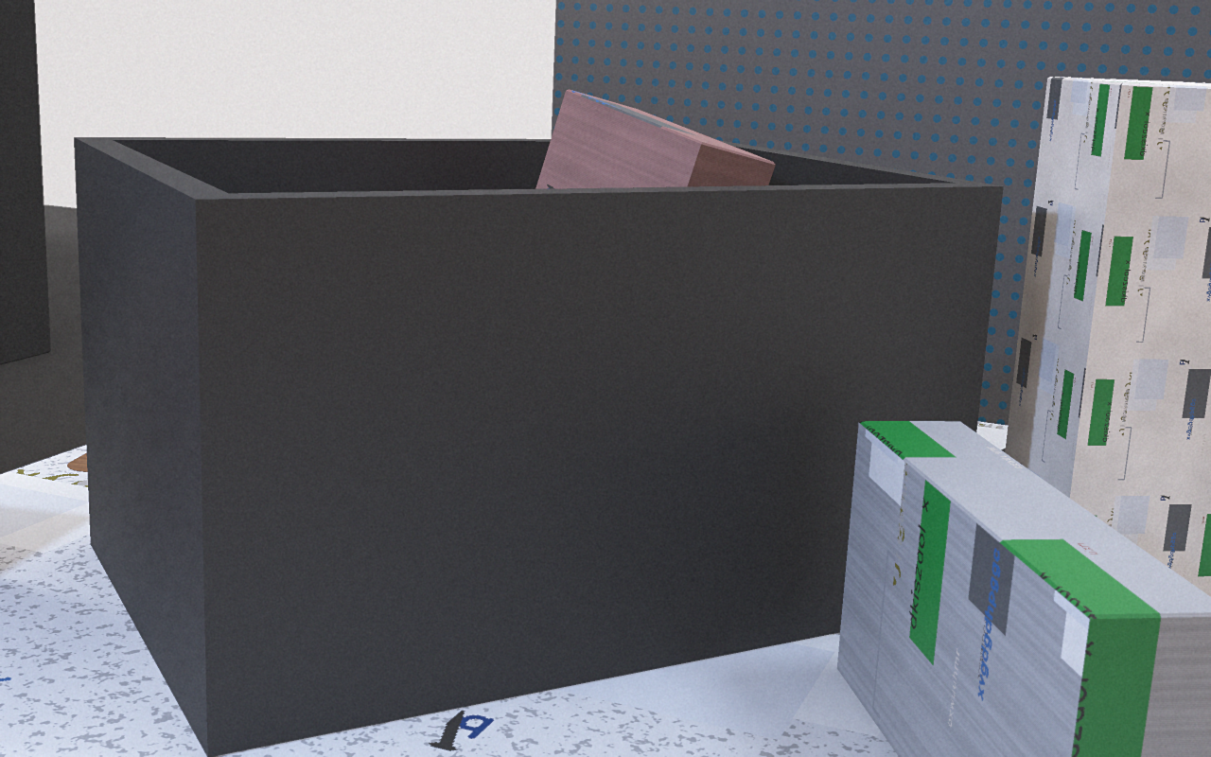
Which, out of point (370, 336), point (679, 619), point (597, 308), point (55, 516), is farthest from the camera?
point (55, 516)

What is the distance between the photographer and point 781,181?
2.120ft

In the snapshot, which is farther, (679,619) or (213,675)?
(679,619)

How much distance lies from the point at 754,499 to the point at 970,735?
0.14 metres

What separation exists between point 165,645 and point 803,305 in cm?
24.8

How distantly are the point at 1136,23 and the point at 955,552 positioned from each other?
0.78 m

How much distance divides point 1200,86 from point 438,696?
0.34 metres

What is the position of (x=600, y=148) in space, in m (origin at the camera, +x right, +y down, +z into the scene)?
(-0.002, -0.090, 0.567)

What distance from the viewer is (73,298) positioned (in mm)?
4539

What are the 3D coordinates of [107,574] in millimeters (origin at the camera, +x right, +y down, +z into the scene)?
(-199, 78, 579)

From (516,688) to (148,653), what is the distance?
13.3 centimetres

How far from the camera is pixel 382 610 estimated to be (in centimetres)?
45.9

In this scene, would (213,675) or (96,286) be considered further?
(96,286)

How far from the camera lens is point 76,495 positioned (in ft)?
2.21

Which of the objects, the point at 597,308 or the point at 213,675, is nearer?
the point at 213,675

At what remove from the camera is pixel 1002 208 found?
1129mm

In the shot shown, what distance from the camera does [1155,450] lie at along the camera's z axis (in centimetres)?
55.4

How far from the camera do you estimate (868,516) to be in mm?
490

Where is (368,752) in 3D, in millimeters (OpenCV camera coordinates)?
(-73, 116, 450)

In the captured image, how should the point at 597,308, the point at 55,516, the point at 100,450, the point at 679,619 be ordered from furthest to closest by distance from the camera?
the point at 55,516, the point at 100,450, the point at 679,619, the point at 597,308

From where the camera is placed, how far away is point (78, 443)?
10.001 feet

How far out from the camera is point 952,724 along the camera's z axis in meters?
0.42
